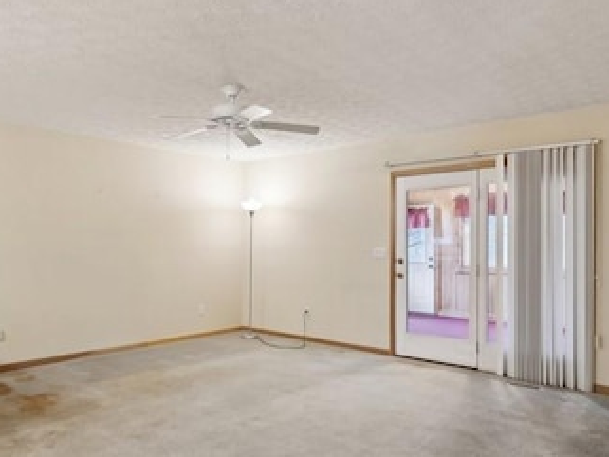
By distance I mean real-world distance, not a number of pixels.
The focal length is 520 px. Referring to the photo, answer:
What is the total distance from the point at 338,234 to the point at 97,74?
359 cm

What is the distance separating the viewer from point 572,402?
4289mm

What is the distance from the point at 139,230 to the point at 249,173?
193 centimetres

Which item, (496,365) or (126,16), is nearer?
(126,16)

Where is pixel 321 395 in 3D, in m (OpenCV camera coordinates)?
(0.13, 1.41, 4.34)

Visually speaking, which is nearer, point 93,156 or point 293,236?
point 93,156

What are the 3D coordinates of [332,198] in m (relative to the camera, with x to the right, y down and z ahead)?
(0.33, -0.37, 6.50)

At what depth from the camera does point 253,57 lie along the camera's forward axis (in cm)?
338

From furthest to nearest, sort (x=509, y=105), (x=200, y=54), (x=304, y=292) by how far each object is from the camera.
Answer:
(x=304, y=292) → (x=509, y=105) → (x=200, y=54)

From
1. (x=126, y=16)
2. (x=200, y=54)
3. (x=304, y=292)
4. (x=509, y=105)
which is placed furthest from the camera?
(x=304, y=292)

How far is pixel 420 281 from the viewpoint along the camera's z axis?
583cm

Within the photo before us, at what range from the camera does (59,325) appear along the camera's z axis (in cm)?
534

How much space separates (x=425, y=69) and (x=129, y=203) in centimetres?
383

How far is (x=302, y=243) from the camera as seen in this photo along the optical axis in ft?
22.4

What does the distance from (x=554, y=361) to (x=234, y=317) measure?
13.6ft

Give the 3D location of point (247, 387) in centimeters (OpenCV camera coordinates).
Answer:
(-52, 141, 450)

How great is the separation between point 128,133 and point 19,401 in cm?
287

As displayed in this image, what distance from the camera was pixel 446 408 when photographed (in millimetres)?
4061

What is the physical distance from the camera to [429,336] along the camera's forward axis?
570cm

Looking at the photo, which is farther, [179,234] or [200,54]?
[179,234]

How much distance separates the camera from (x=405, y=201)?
19.4 feet

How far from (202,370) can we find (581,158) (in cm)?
400

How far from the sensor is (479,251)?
5260 mm
